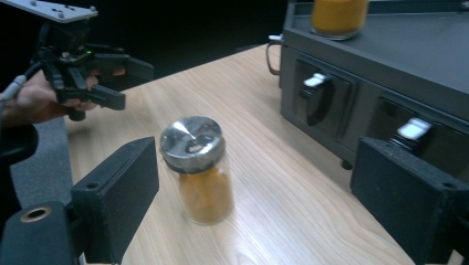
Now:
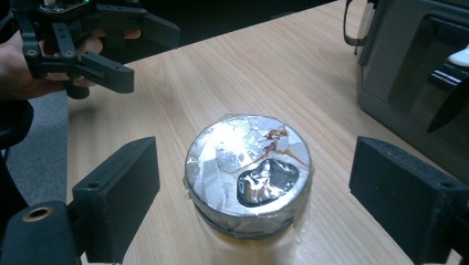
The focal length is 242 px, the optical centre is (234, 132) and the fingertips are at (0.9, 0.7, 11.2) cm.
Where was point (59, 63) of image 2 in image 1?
[76, 93]
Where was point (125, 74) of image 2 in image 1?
[120, 97]
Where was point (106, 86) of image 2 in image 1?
[107, 106]
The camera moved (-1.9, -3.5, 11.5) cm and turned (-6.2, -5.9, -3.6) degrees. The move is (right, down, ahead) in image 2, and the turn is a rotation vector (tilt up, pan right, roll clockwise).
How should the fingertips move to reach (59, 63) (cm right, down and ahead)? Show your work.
Match in image 1: (76, 93)
Lens distortion: small
Corrected for the turn = (76, 93) rotated by (6.2, 5.9, 3.6) degrees = (109, 60)
Shift in x = 109 - 59 = 50 px
Pixels from centre = 109 - 234 = -125 px
Depth = (focal length * move right - pixels from centre * move ahead) / shift = (242 * (-1.9) - (-125) * 11.5) / 50 = (-459.8 - (-1437.5)) / 50 = 977.7 / 50 = 19.6 cm
Right of the camera: about -14.4 cm
Down from the camera: about -5.7 cm
From the fingertips = (right, down, depth) - fingertips = (-14.4, -5.7, 19.6) - (0.9, 0.7, 11.2) = (-15.3, -6.4, 8.4) cm
Between the fingers? no
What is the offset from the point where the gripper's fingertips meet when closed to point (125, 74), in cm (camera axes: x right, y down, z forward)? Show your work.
Match in image 1: (120, 97)
Lens distortion: small
Corrected for the turn = (120, 97) rotated by (6.2, 5.9, 3.6) degrees = (150, 66)
Shift in x = 150 - 125 = 25 px
Pixels from centre = 150 - 234 = -84 px
Depth = (focal length * move right - pixels from centre * move ahead) / shift = (242 * (-1.9) - (-84) * 11.5) / 25 = (-459.8 - (-966)) / 25 = 506.2 / 25 = 20.2 cm
Right of the camera = (x - centre x) * depth / focal length = (125 - 234) * 20.2 / 242 = -9.1 cm
Down from the camera = (y - centre y) * depth / focal length = (74 - 132) * 20.2 / 242 = -4.8 cm
From the fingertips = (right, down, depth) - fingertips = (-9.1, -4.8, 20.2) - (0.9, 0.7, 11.2) = (-10.0, -5.5, 9.0) cm
Between the fingers? no
